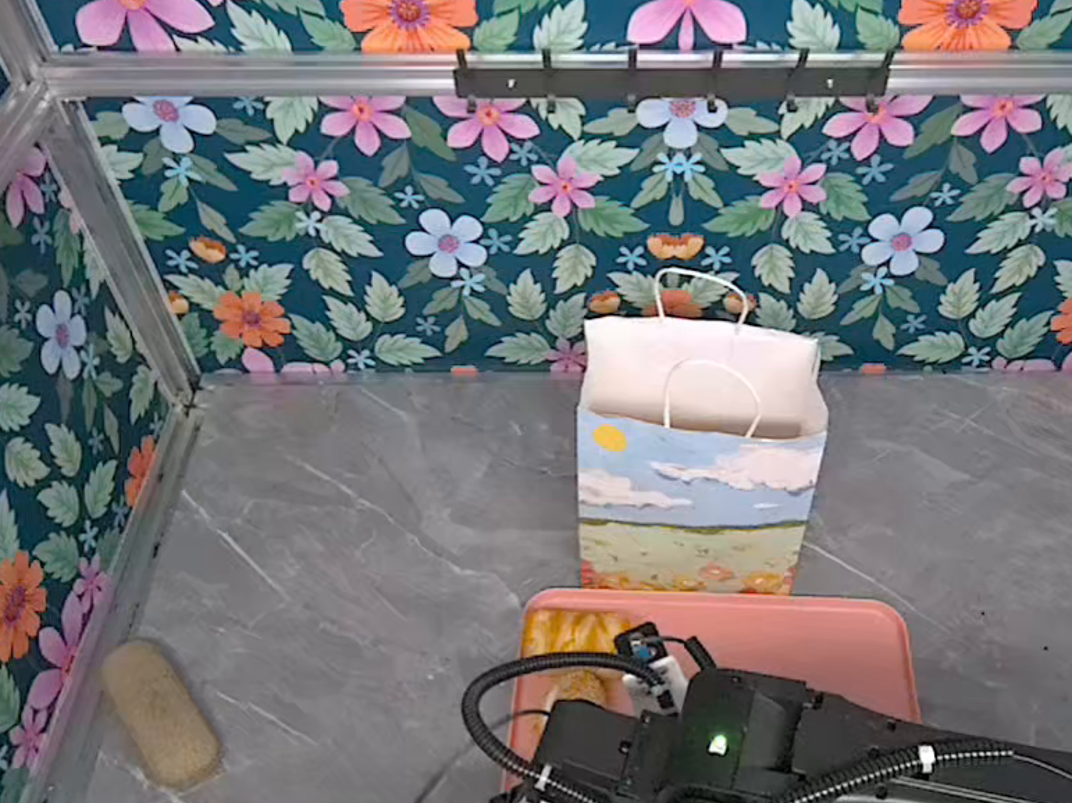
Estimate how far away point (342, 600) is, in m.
1.048
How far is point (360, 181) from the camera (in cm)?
106.2
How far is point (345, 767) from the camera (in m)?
0.931
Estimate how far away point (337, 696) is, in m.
0.977
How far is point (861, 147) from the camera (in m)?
1.035
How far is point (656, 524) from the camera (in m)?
0.937
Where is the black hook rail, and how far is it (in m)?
(470, 82), 0.936 m
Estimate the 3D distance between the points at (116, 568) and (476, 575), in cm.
41.3
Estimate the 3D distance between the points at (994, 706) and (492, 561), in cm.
51.7
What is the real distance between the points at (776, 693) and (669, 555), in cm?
45.7
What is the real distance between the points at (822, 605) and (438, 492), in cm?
43.3
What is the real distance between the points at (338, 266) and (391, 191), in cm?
12.2
